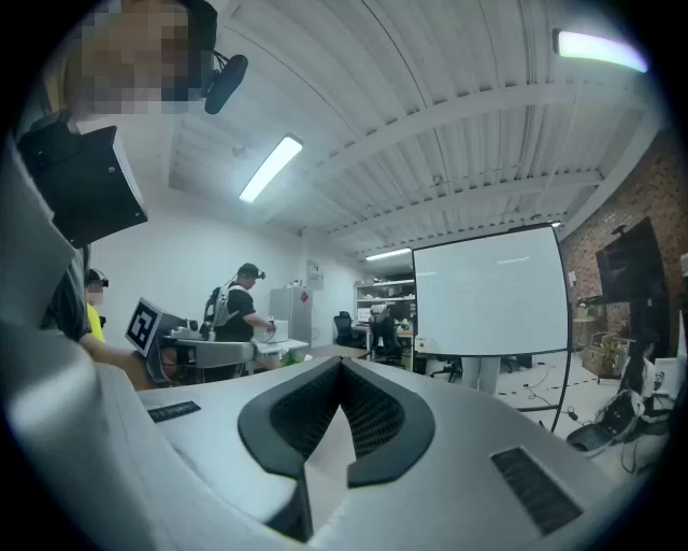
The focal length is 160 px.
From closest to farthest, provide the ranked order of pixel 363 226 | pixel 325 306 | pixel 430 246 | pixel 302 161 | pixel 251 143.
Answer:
pixel 430 246
pixel 251 143
pixel 302 161
pixel 363 226
pixel 325 306

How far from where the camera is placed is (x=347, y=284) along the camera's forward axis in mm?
5353

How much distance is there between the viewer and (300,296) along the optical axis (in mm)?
3068

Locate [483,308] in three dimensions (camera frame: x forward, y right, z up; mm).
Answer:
(1105, 1207, -292)

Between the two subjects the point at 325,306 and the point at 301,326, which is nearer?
the point at 301,326

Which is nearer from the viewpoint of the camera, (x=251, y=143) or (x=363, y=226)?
(x=251, y=143)

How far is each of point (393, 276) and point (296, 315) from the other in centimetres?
432.3

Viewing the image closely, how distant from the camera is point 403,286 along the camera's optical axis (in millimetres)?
5222

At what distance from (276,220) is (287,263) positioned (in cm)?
108.7

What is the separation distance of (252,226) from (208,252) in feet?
3.56

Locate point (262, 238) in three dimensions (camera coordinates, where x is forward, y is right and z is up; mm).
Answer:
(3347, -1708, 780)

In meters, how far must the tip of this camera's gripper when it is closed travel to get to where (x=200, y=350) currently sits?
0.20

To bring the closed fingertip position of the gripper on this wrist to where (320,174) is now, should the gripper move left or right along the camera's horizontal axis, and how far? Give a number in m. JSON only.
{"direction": "left", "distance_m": 0.288}

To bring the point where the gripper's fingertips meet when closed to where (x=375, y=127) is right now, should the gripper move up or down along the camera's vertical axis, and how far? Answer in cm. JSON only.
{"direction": "up", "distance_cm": 185.0}

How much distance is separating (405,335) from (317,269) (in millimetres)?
2657

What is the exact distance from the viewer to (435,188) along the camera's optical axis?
2.52 metres

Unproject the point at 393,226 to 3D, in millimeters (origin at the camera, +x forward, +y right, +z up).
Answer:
(4081, 1406, 1245)

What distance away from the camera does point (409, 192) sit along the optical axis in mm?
2711

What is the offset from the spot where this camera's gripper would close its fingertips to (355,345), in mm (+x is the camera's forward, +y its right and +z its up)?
(3960, 395, -1844)

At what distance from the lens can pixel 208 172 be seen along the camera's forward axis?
6.824 feet

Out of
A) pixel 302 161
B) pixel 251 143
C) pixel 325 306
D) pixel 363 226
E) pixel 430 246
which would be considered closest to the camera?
pixel 430 246

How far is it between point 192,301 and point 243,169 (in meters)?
2.33

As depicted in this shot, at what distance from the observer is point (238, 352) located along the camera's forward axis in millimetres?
200

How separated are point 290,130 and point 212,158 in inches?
55.02

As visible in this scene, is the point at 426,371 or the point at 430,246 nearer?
the point at 430,246

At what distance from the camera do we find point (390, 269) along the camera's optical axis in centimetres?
593.9

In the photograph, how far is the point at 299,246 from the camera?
413.3 centimetres
